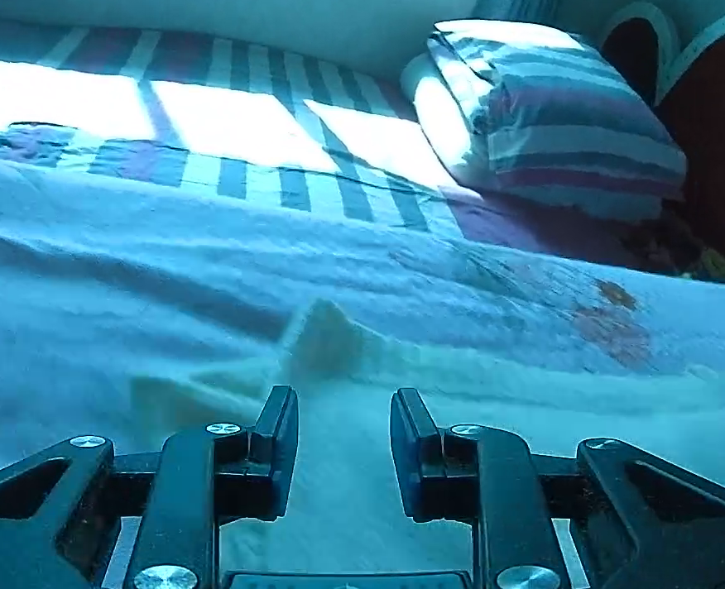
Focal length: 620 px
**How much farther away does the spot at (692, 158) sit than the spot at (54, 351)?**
119.5 cm

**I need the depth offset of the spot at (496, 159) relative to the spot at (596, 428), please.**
93.1 cm

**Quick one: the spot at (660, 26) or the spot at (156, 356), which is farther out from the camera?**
the spot at (660, 26)

